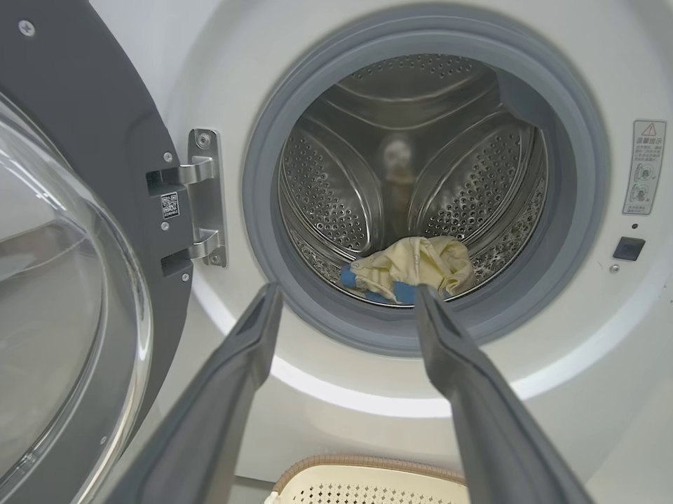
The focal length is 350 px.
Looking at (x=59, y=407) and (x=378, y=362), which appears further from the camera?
(x=378, y=362)

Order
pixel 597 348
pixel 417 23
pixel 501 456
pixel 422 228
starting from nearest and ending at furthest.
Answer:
pixel 501 456 → pixel 417 23 → pixel 597 348 → pixel 422 228

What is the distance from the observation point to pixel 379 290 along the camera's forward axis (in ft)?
1.537

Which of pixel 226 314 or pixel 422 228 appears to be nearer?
pixel 226 314

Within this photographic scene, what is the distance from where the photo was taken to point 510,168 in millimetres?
613

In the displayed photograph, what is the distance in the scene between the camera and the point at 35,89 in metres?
0.177

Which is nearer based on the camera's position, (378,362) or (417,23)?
(417,23)

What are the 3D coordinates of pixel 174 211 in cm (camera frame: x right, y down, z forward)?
(-13.2, -3.3, 28.5)

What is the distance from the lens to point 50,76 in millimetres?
182

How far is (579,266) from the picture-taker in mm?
312

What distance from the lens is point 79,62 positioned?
0.635 ft

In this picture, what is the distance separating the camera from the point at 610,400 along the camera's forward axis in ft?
1.202

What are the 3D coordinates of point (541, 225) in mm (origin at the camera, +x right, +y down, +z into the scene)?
(212, -28, 349)

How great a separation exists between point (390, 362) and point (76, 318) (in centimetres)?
28.4

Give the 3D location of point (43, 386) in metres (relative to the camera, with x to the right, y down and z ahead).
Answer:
(-0.189, 0.087, 0.225)

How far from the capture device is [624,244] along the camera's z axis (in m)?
0.298

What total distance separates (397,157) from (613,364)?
43.4cm

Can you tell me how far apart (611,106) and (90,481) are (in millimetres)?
426

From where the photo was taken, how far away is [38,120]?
18.2 cm

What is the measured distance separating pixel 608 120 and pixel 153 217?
1.172ft

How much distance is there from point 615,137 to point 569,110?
0.160 feet

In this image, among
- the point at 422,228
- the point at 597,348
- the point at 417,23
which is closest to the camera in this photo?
the point at 417,23

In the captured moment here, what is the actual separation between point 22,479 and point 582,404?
1.628ft
